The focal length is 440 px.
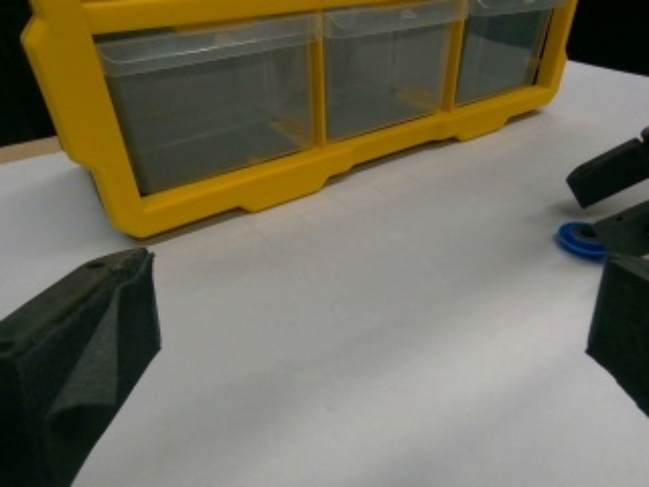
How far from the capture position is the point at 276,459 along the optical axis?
0.146m

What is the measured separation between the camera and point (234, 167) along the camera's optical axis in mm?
266

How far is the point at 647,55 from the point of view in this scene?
2.992 ft

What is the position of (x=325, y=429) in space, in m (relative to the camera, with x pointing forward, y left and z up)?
(0.155, 0.000, -0.065)

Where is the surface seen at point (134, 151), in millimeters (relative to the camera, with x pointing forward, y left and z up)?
(228, 98, 48)

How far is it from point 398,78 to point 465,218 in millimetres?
112

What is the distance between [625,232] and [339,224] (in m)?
0.149

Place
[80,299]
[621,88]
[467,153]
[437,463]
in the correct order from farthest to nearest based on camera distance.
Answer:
[621,88], [467,153], [437,463], [80,299]

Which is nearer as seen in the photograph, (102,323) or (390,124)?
(102,323)

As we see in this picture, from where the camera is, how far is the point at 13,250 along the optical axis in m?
0.249

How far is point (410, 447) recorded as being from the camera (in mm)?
148

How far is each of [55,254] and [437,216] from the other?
0.222 metres

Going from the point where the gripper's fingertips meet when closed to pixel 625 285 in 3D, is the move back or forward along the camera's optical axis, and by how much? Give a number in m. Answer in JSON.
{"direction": "back", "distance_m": 0.035}

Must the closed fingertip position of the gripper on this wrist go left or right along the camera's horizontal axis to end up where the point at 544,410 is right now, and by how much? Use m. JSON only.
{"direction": "right", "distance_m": 0.070}

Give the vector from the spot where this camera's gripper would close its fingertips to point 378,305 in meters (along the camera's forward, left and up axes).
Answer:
(0.094, -0.015, -0.022)

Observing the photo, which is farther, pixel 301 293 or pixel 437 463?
pixel 301 293

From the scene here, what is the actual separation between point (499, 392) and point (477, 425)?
1.8 centimetres

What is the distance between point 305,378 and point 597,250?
0.552 ft

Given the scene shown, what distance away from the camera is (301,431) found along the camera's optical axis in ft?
0.507

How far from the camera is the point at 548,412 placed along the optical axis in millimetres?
158

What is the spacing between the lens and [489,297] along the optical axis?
0.689 ft

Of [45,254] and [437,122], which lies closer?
[45,254]

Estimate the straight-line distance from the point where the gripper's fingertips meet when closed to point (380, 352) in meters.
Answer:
0.081

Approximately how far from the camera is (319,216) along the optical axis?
0.900 ft

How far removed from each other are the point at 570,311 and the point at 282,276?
13.8 centimetres

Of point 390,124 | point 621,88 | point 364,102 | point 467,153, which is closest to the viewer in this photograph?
point 364,102

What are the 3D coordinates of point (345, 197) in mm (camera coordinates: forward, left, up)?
(291, -14, 30)
